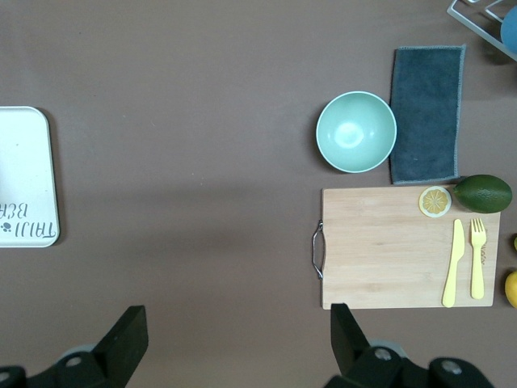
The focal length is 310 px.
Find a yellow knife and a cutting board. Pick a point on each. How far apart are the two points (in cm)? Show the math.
Yellow knife: pixel (458, 238), depth ≈ 57.9 cm
Cutting board: pixel (386, 259), depth ≈ 58.8 cm
Difference in the image plane ≈ 13.7 cm
Depth difference = 58.8 - 57.9 = 0.9 cm
Straight-line distance = √(difference in the image plane² + depth difference²) = √(13.7² + 0.9²) = 13.7 cm
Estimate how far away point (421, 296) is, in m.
0.597
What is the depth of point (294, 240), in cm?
59.7
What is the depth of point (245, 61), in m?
0.554
